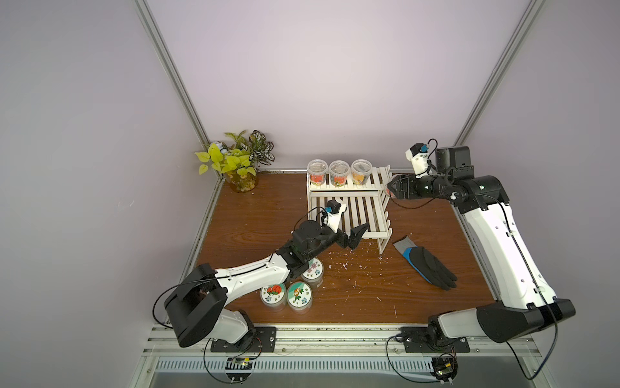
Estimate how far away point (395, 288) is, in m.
0.864
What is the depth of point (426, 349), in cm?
73.0
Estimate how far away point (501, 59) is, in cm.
83.2
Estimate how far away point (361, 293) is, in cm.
84.4
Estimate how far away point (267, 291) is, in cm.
76.8
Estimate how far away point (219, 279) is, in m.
0.461
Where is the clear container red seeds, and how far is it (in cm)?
(317, 168), 77.1 cm
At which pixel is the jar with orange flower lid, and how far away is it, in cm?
(299, 295), 76.1 cm
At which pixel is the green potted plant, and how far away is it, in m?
(238, 158), 0.975 m
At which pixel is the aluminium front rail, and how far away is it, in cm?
(296, 340), 76.4 cm
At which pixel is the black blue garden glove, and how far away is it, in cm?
(437, 274), 86.6 cm
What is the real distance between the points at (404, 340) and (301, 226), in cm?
52.0
